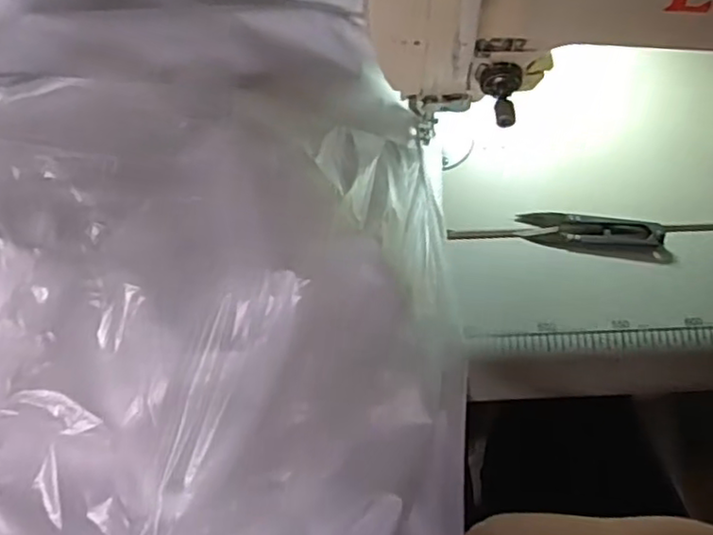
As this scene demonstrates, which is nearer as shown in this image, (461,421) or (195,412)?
(195,412)

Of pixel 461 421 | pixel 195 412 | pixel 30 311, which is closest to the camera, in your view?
pixel 30 311

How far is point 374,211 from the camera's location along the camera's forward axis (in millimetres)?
424

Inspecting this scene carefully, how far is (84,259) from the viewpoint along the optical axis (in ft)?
1.177

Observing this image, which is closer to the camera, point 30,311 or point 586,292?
point 30,311

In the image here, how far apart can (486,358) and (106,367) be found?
0.756 ft

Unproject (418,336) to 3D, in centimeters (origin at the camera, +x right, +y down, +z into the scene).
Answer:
(3.9, 4.2, 41.4)

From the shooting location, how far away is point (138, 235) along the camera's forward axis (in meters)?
0.369

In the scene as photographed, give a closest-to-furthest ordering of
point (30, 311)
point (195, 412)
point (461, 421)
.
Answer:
point (30, 311) → point (195, 412) → point (461, 421)

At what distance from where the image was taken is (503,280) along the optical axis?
46.6cm

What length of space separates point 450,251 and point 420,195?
0.151 ft

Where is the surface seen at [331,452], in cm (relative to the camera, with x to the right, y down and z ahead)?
(-1.4, 11.0, 41.7)

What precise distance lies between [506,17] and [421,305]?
0.574 feet

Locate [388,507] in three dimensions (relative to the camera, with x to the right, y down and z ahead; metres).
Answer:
(0.020, 0.143, 0.415)

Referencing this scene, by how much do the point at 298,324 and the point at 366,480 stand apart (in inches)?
4.70

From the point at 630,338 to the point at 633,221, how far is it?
8.7cm

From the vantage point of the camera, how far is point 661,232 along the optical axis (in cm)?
46.9

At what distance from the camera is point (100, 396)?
35.8cm

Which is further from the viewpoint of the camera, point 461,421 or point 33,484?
point 461,421

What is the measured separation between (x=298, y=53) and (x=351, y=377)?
0.207 metres

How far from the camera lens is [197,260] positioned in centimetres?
37.1

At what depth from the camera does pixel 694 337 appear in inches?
17.66

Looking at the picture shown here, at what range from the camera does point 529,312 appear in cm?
46.1
